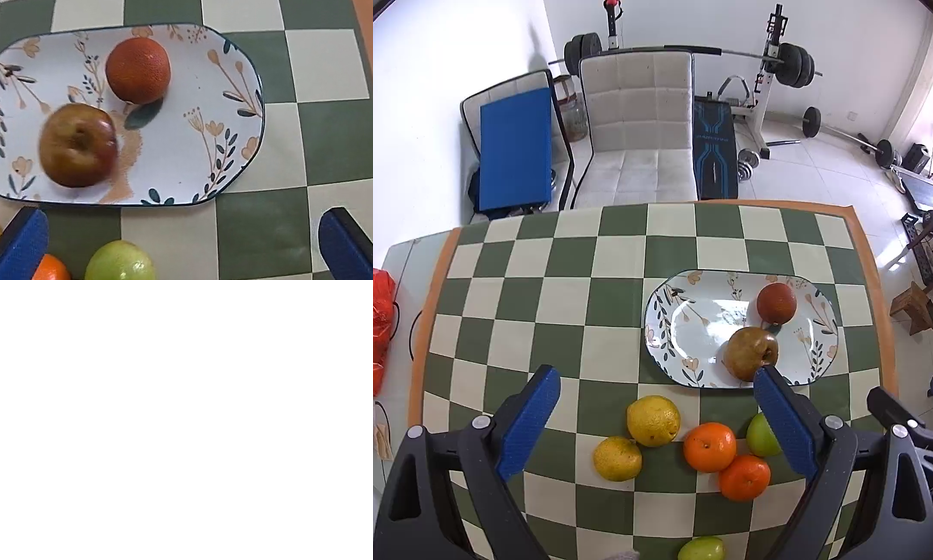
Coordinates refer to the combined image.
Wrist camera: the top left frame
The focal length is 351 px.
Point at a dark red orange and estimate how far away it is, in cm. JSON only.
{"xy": [138, 69], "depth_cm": 25.9}
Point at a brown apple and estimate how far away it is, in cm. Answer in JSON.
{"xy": [80, 145], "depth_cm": 24.3}
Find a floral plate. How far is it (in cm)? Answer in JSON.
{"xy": [230, 125], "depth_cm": 28.4}
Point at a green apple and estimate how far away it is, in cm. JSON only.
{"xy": [121, 278], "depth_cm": 22.3}
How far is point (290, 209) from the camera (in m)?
0.271
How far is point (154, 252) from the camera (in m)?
0.270
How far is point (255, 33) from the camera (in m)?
0.321
